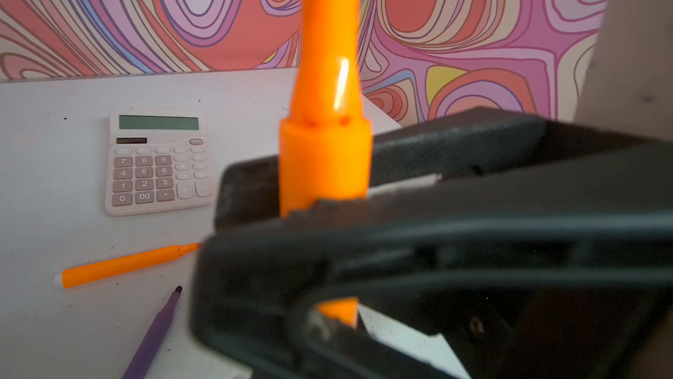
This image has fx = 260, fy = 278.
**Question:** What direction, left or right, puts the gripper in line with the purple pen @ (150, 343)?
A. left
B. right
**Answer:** A

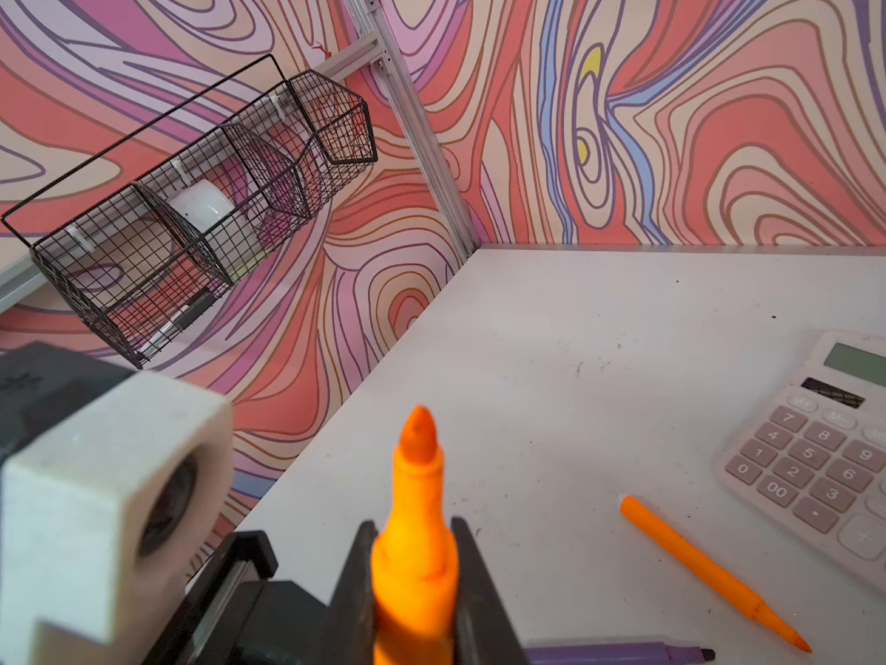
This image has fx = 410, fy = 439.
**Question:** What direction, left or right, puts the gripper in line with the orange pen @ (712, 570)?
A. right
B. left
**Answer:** A

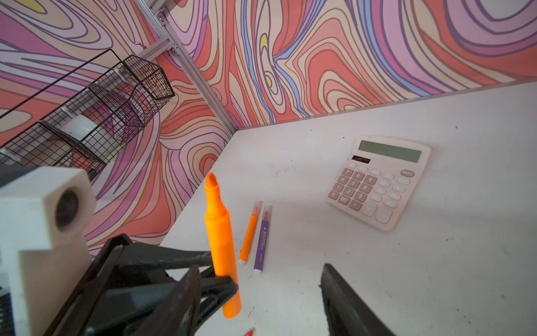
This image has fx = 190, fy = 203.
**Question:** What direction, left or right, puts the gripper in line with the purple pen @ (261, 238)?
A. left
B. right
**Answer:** B

